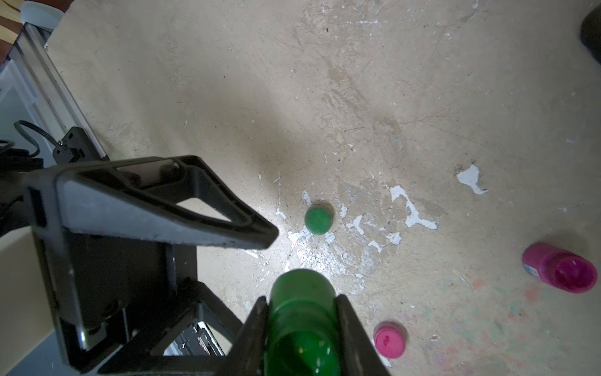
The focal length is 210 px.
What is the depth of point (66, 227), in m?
0.087
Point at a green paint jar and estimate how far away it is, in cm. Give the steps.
Position in the image: (302, 289)
Edges: (266, 322), (339, 322)
Size in the image = 339 - 266 = 73 px
Actual size ~ 2.7 cm
Distance = focal length * actual size / size in the image = 210 * 2.7 / 73 = 7.8 cm
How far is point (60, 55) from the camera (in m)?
0.357
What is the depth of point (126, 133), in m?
0.329
